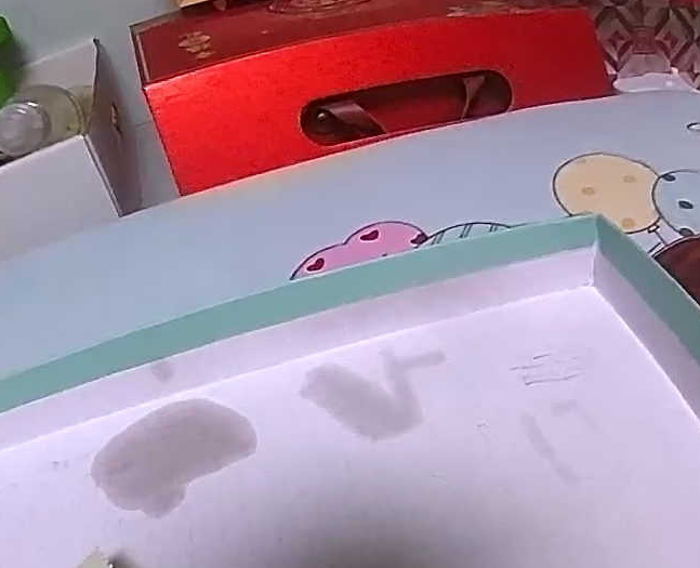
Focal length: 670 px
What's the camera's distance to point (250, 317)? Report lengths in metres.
It's 0.229 metres away.
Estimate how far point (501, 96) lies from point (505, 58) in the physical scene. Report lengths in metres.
Around 0.029 metres.
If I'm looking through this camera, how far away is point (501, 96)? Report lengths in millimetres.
Depth: 457 millimetres.
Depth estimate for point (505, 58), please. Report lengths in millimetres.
451 millimetres or so.
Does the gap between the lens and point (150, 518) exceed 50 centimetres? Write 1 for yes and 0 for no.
0
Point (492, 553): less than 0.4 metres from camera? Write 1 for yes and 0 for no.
1
